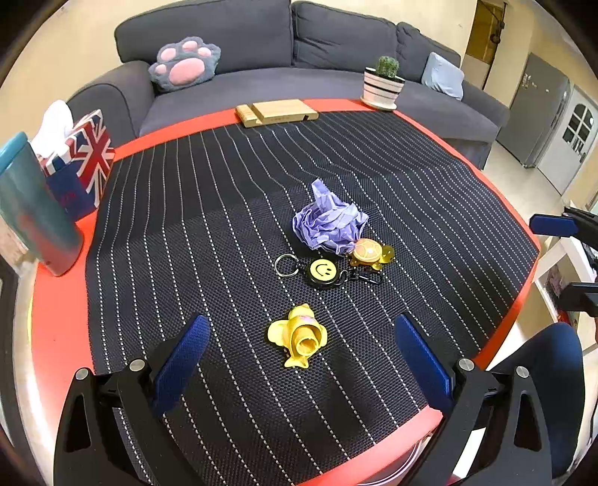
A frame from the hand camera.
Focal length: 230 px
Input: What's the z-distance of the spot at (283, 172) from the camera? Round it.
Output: about 25 centimetres
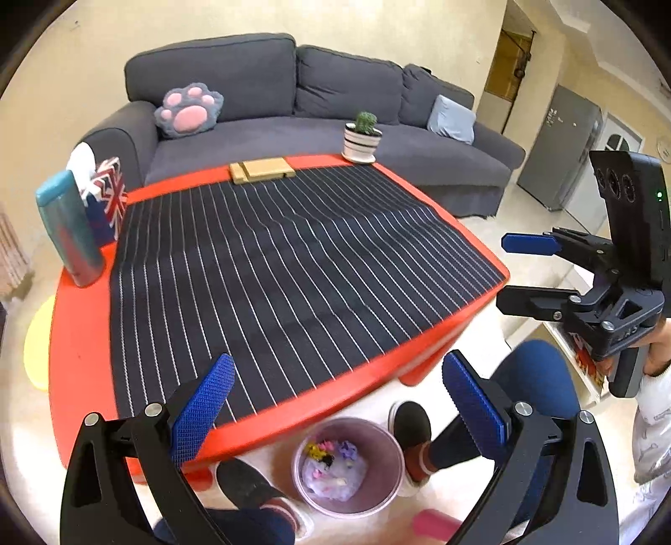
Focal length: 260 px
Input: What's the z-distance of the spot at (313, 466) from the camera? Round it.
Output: about 50 centimetres
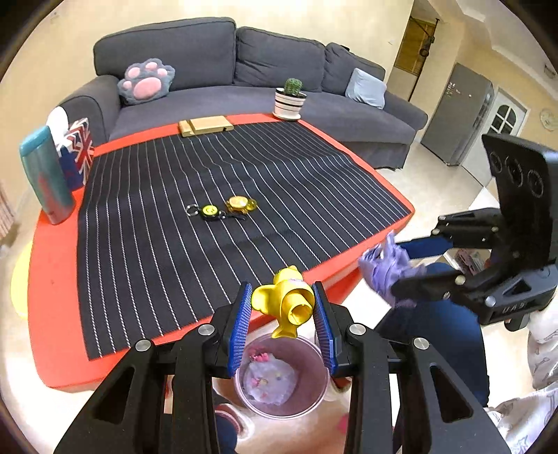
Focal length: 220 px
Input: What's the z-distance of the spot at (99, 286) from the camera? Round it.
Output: about 18 centimetres
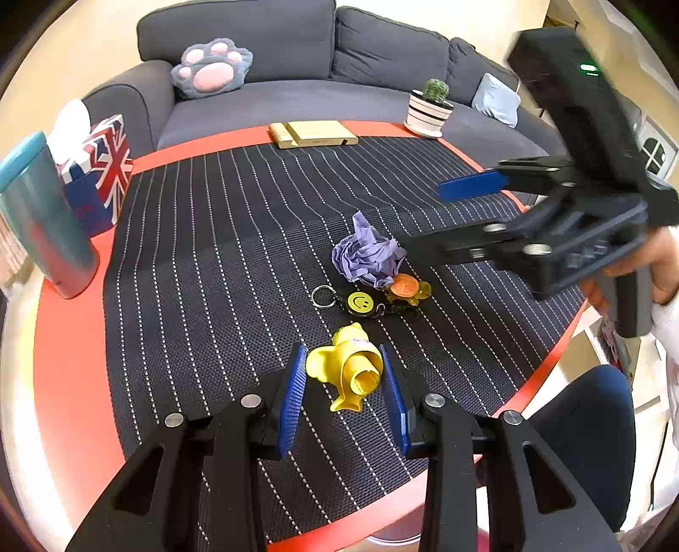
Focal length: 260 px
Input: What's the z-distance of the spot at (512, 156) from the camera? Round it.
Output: about 94 centimetres
